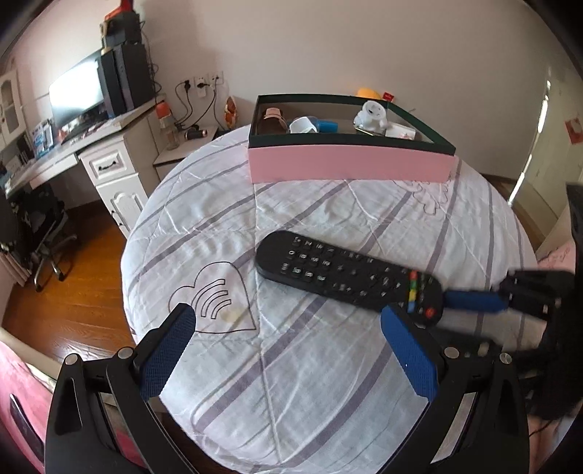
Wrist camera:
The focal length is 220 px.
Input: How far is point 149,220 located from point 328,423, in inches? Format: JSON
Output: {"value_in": 9.7}
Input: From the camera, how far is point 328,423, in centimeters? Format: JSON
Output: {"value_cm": 9.5}
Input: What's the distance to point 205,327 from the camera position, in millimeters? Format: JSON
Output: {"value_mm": 139}
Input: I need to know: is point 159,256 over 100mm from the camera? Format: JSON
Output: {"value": true}
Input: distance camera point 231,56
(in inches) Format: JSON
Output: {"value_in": 35.5}
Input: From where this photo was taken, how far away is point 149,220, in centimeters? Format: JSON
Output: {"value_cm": 21.5}
